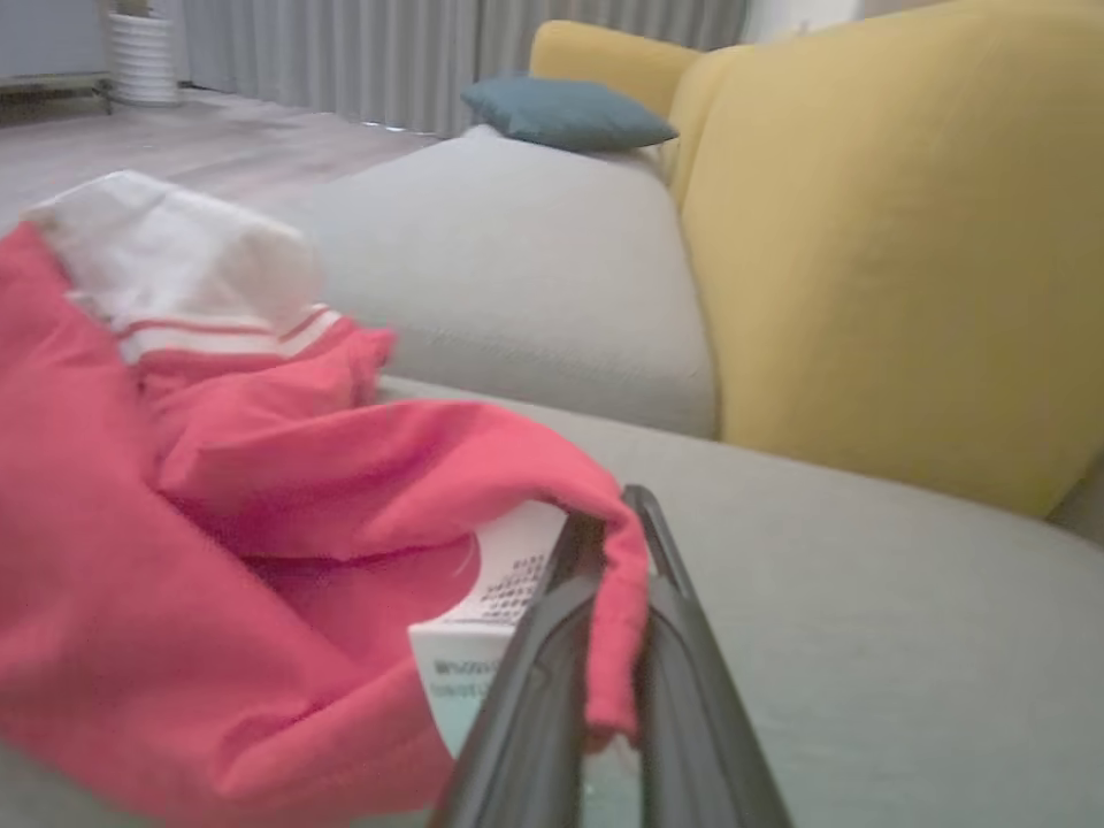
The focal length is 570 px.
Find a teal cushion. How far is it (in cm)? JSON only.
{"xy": [574, 116], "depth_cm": 143.3}
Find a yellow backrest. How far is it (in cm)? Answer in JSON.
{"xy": [967, 168], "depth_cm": 36.8}
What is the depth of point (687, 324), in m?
0.638
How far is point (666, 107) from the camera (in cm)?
236.0
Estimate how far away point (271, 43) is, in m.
3.068
